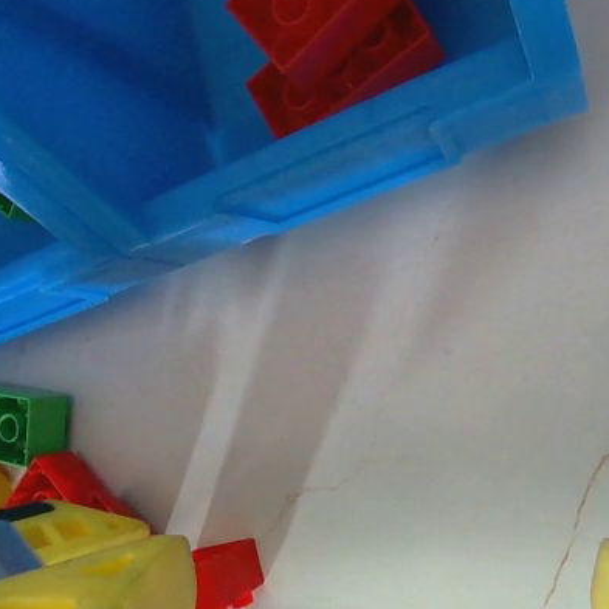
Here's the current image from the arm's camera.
Suppose the long red lego near 228,569 was accidentally set down in the green brick near 8,425's spot. To return it, should it go left or right in this view?

right

If you widened the canvas to add room next to the long red lego near 228,569 on the side away from the green brick near 8,425, which edge would you extend, right or left?

right

